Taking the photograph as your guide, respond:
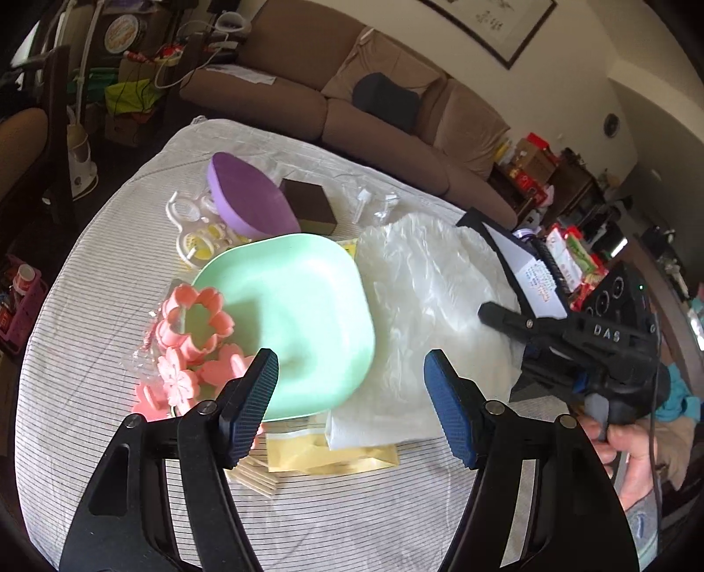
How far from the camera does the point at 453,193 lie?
1.216 m

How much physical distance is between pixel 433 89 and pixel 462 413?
1.804 meters

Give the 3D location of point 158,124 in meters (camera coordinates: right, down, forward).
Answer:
(-0.832, -0.691, 0.812)

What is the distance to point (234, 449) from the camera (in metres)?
0.062

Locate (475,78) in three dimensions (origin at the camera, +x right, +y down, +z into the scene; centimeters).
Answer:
(91.7, -148.9, 139.2)

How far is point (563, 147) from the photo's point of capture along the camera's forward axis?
181.6cm

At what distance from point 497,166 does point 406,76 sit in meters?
0.906

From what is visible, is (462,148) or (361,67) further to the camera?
(462,148)

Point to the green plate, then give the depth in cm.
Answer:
(291,317), 18.7 cm

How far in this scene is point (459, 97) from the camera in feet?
4.237

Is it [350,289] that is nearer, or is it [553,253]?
[350,289]

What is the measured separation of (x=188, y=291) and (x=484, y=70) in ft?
7.358

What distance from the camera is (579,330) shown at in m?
0.126

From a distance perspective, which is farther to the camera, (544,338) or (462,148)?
(462,148)

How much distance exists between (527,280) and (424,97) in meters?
1.347

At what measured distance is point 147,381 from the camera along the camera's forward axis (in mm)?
165

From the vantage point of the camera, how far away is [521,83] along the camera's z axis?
138.5cm

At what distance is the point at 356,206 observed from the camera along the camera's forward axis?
48.2 centimetres
